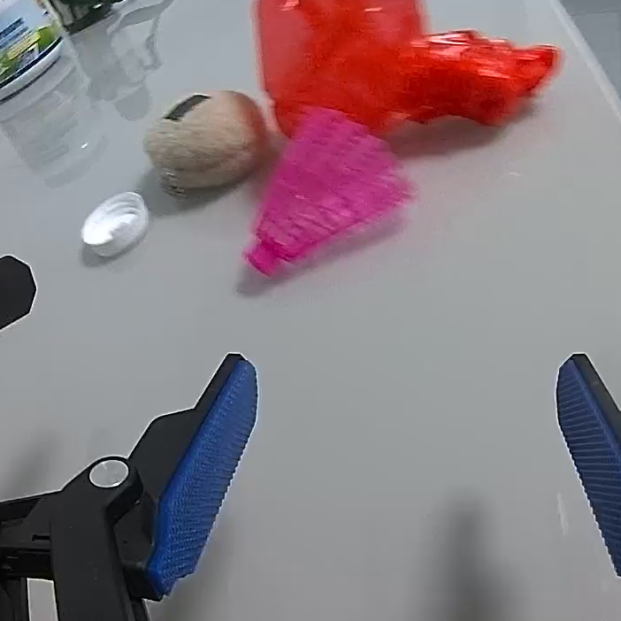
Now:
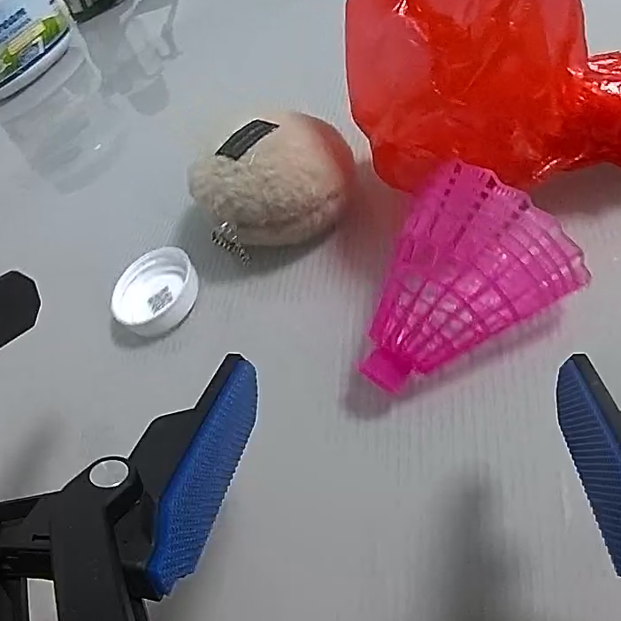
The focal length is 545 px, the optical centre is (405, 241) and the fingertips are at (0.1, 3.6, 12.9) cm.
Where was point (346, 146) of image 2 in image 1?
[262, 115]
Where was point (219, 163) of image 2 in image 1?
[164, 124]
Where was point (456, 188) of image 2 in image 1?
[324, 131]
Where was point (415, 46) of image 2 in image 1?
[300, 31]
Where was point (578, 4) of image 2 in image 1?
out of view
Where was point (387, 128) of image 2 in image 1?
[281, 93]
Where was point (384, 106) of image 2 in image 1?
[280, 77]
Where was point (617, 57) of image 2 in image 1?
[463, 33]
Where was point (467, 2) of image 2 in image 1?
out of view
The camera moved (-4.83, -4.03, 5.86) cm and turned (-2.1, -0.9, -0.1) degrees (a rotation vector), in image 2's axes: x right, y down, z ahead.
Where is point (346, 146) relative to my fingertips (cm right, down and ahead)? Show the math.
In image 1: (262, 115)
Lens distortion: too large to triangulate
Estimated depth ≈ 21.9 cm
Right of the camera = (x - centre x) * depth / focal length = (346 - 405) * 21.9 / 545 = -2.4 cm
Down from the camera = (y - centre y) * depth / focal length = (146 - 241) * 21.9 / 545 = -3.8 cm
Offset = (right, down, depth) - fingertips = (-2.4, -3.8, 21.9) - (0.1, 3.6, 12.9) = (-2.5, -7.4, 9.0) cm
Is that point where the fingertips would close? no
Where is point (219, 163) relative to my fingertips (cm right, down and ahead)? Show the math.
In image 1: (164, 124)
Lens distortion: too large to triangulate
Estimated depth ≈ 20.6 cm
Right of the camera ≈ -7.4 cm
Down from the camera ≈ -3.1 cm
Offset = (right, down, depth) - fingertips = (-7.4, -3.1, 20.6) - (0.1, 3.6, 12.9) = (-7.5, -6.7, 7.7) cm
Is that point where the fingertips would close? no
